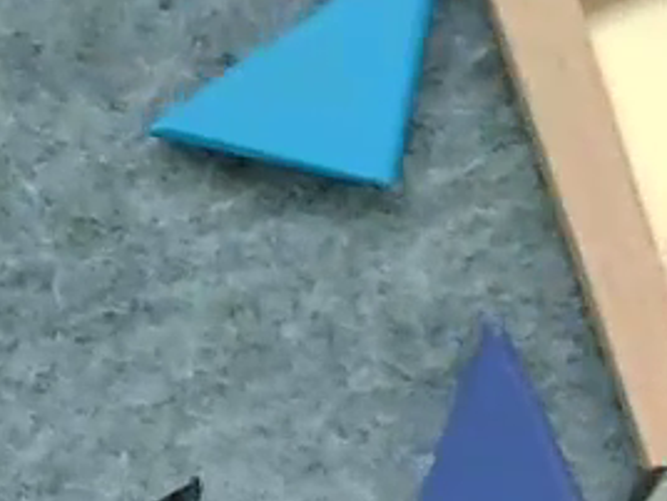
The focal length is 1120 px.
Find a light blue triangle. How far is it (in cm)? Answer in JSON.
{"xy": [317, 100], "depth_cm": 14.9}
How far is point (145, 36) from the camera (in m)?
0.160
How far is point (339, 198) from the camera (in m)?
0.161
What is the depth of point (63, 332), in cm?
16.9
